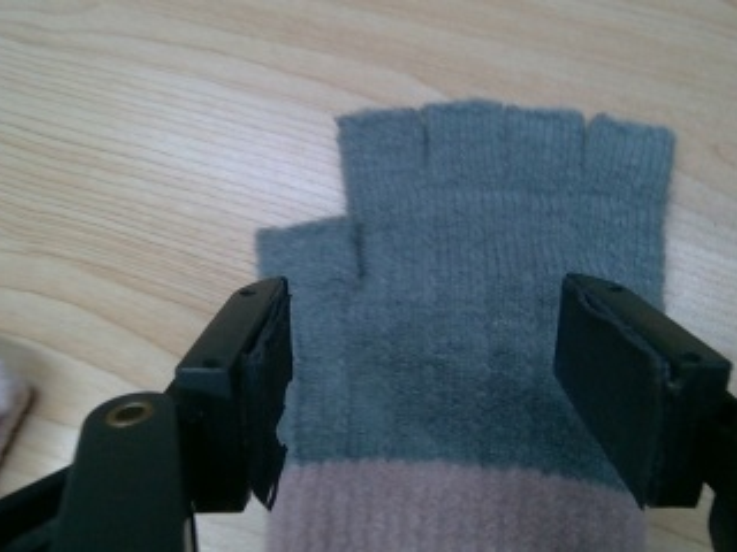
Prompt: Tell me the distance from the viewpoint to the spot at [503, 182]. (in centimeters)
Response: ~14.3 cm

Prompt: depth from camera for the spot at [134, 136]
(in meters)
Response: ~0.172 m

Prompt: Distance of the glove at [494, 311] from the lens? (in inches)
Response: ~4.6 in

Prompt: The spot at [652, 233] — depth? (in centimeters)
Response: ~13.5 cm

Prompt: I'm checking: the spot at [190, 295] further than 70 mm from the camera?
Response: Yes

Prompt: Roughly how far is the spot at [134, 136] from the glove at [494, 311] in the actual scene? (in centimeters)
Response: ~13.5 cm

